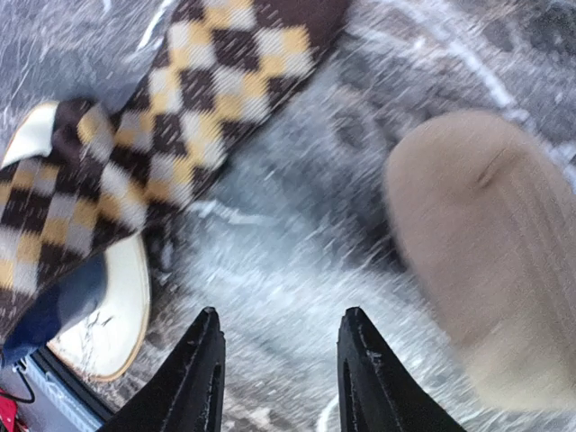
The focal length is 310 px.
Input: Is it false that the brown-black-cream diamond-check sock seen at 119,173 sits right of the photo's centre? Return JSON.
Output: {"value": "yes"}
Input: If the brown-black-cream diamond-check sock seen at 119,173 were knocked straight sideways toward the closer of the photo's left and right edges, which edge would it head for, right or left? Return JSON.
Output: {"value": "left"}
